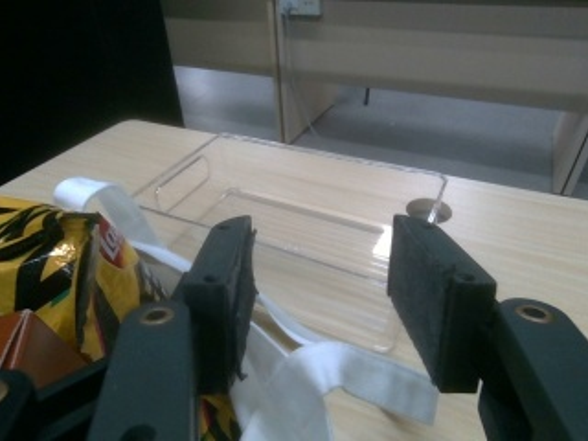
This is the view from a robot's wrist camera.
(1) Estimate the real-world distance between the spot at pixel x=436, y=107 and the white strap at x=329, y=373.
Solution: 2.19 metres.
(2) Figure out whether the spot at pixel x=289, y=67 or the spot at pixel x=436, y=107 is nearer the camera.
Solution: The spot at pixel x=289, y=67.
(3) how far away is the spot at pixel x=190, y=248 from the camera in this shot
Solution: 0.42 metres.
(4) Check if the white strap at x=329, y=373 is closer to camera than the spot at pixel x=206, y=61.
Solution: Yep.
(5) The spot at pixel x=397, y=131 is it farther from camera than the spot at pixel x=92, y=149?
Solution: Yep.
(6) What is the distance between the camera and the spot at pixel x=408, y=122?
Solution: 2.02 metres.
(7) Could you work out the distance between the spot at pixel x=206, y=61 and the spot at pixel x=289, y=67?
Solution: 0.42 metres.
